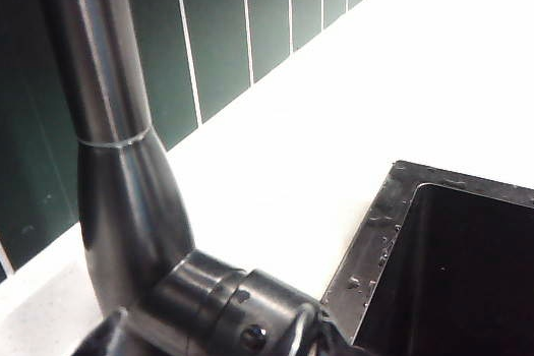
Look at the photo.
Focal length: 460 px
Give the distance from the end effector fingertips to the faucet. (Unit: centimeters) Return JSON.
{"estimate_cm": 7.3}
